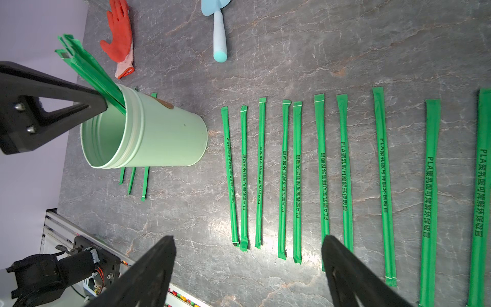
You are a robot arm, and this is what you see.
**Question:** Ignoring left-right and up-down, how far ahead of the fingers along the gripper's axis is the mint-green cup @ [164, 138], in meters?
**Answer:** about 0.169 meters

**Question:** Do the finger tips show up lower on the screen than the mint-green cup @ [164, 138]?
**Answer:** yes

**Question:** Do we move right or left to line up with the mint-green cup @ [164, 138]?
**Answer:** left

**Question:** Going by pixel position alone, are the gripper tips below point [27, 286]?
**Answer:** no

